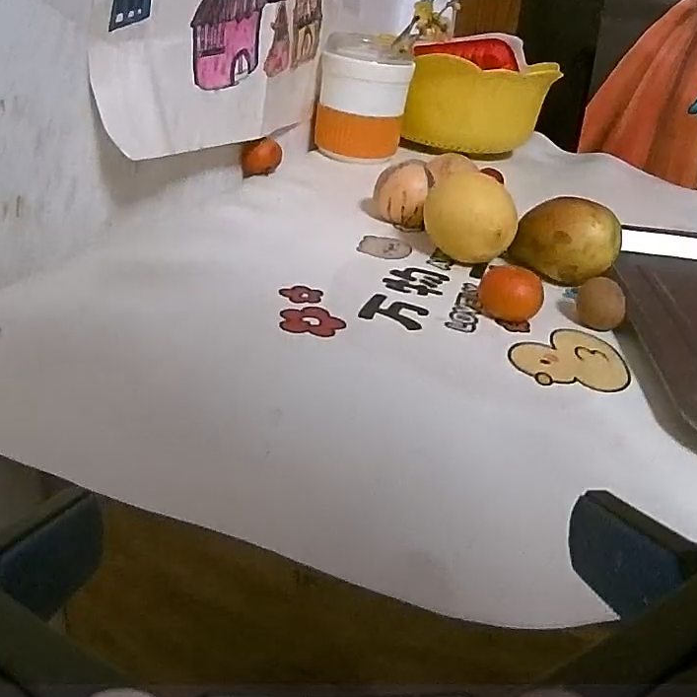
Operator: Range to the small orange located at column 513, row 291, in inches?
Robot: Estimated at 14.1in.
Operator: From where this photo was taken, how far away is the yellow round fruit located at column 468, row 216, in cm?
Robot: 41.1cm from the camera.
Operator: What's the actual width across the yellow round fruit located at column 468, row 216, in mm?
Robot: Something like 56mm.
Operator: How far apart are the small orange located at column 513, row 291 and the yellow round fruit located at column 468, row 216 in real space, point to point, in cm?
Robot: About 7.1cm, straight-line.
